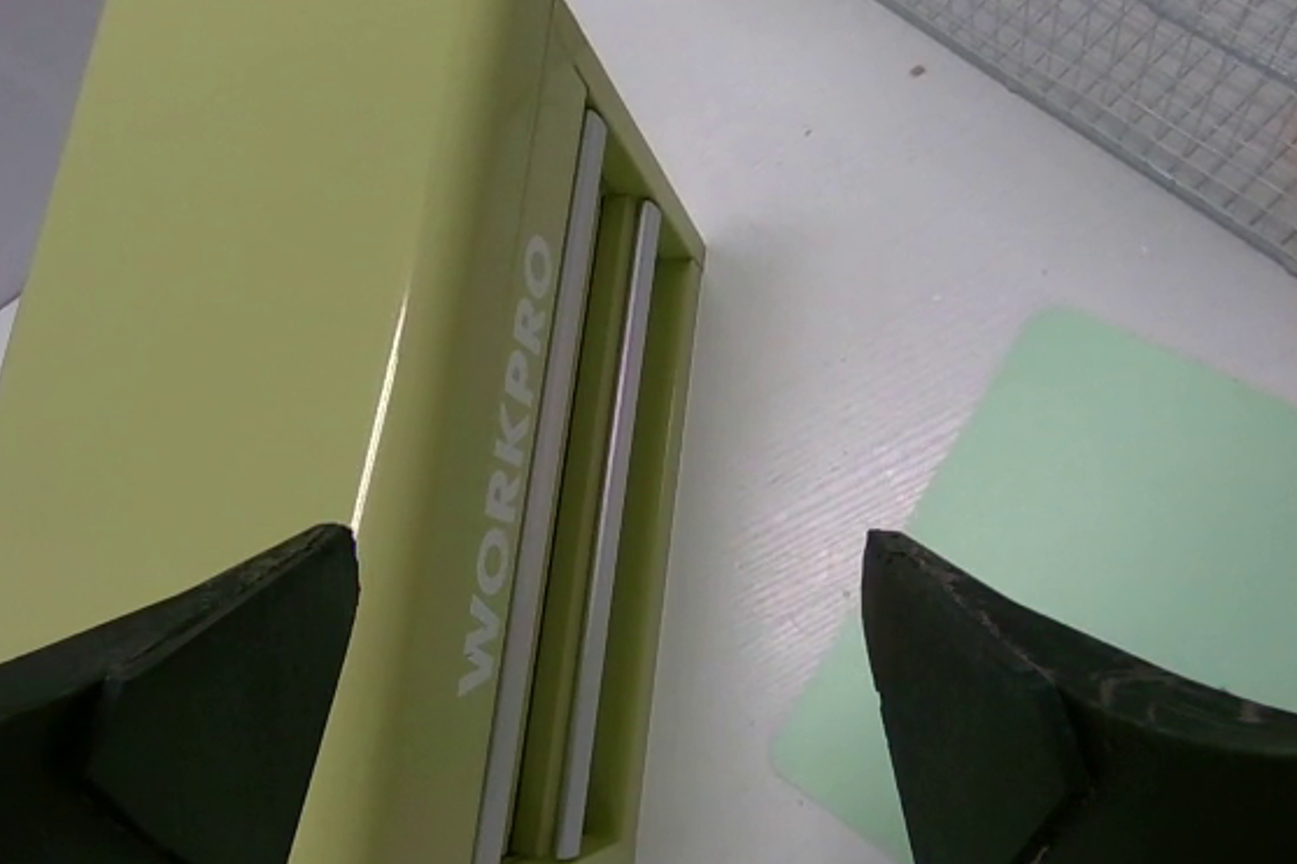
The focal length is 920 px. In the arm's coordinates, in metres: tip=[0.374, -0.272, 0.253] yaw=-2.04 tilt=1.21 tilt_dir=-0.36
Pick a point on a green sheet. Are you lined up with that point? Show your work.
Green sheet: at (1128, 490)
Where the gripper would land if lowered straight down: (795, 662)
Gap right in the picture ≈ 0.130 m
Gap up in the picture ≈ 0.059 m
Picture right, in the arm's axes = (cos(yaw), sin(yaw)) = (cos(-2.04), sin(-2.04)) = (-0.452, -0.892)
Picture up, in the arm's axes = (-sin(yaw), cos(yaw)) = (0.892, -0.452)
Move = gap right · picture right + gap up · picture up = 0.130 · (-0.452, -0.892) + 0.059 · (0.892, -0.452) = (-0.006, -0.143) m
Target = tip + move = (0.374, -0.272) + (-0.006, -0.143) = (0.368, -0.415) m
Length of the move = √((-0.006)² + (-0.143)²) = 0.143 m
Lined up (within 0.02 m)? 0.143 ≥ 0.02, so no
